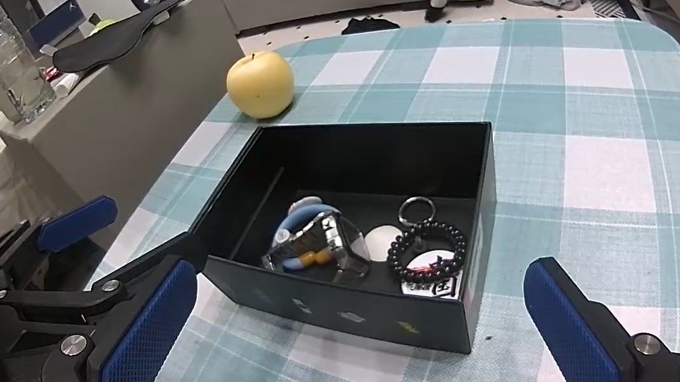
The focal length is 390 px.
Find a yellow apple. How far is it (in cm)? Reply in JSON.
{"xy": [260, 84], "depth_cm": 39.9}
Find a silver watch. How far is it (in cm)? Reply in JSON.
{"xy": [331, 245], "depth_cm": 22.9}
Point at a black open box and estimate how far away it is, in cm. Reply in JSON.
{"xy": [351, 314], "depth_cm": 19.5}
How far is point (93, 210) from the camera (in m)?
0.198
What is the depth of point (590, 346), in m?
0.068
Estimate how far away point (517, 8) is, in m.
1.230
